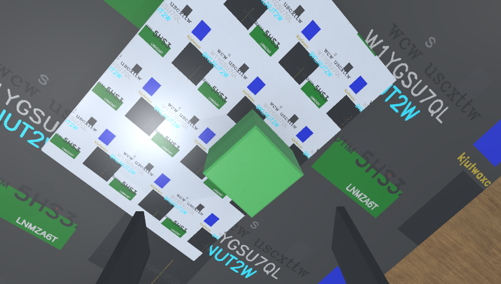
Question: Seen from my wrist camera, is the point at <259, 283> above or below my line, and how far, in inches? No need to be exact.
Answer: 6 in down in the tool frame.

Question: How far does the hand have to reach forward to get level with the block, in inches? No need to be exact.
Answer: That'd be 2 in.

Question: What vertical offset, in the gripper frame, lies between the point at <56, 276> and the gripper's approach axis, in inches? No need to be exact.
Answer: Estimate: 5 in down.

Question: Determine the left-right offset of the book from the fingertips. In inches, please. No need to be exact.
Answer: About 1 in to the left.

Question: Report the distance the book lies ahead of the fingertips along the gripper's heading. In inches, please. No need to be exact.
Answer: It's 4 in.

